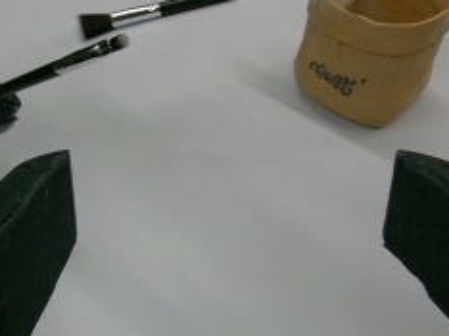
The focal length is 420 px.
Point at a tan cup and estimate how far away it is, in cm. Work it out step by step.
Position in the image: (371, 43)
Edges: (310, 12), (432, 62)
Size in pixels = sqrt((432 - 310)^2 + (62 - 12)^2) = 132 px
Actual size ≈ 7.4 cm
Depth = focal length * actual size / size in pixels = 420 * 7.4 / 132 = 23.5 cm
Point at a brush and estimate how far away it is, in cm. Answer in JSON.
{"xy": [98, 24], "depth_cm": 37.3}
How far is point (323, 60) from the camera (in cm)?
25.2
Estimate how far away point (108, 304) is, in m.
0.214
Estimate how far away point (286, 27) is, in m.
0.350
